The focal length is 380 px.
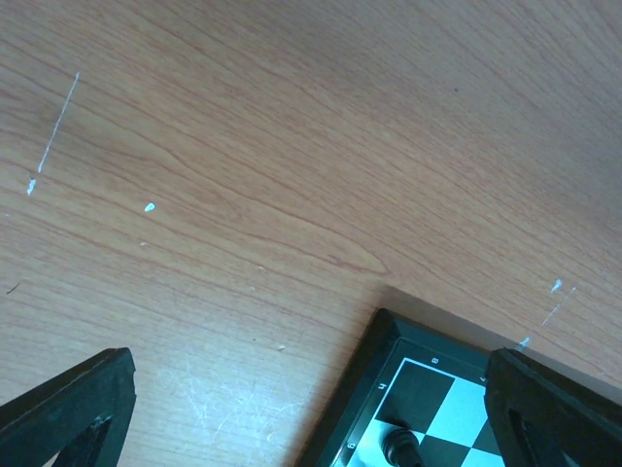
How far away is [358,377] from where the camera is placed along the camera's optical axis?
176 millimetres

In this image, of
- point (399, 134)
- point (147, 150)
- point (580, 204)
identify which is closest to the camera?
point (147, 150)

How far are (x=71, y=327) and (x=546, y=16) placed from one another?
24.7 cm

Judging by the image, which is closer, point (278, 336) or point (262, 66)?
point (262, 66)

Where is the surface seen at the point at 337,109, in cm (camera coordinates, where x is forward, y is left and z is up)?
(15.8, -1.3, 5.2)

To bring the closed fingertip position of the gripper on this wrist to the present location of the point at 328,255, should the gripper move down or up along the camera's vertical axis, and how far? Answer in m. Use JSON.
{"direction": "up", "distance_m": 0.026}

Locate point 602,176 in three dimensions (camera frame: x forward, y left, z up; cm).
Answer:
(20.2, -15.8, 3.2)

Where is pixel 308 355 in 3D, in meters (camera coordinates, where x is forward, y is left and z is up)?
(0.178, -0.001, -0.056)

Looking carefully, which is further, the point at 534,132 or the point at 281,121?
the point at 534,132

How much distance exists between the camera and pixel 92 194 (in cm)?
14.1

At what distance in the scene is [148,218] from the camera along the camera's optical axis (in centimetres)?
14.7

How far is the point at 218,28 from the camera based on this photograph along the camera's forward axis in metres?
0.140

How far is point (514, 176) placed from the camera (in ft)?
0.614

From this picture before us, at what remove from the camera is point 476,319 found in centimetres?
20.0

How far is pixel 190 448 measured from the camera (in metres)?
0.172

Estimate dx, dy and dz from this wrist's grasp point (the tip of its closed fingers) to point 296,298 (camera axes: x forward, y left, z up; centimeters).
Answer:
(7.5, 0.5, 0.6)

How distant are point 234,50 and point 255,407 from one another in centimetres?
15.4

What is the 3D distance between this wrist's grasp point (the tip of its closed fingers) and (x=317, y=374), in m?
0.092

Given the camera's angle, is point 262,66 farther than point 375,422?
No

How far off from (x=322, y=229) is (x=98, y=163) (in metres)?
0.091

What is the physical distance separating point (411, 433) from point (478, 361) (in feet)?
0.156

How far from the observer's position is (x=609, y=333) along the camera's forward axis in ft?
0.749

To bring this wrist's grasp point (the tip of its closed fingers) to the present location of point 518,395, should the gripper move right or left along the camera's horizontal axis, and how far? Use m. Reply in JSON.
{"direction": "right", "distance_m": 0.044}

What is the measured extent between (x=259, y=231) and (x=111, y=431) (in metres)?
0.092

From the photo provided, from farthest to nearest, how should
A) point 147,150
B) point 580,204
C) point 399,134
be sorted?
1. point 580,204
2. point 399,134
3. point 147,150

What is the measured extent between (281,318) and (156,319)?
5.3cm

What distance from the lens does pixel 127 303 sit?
152 millimetres
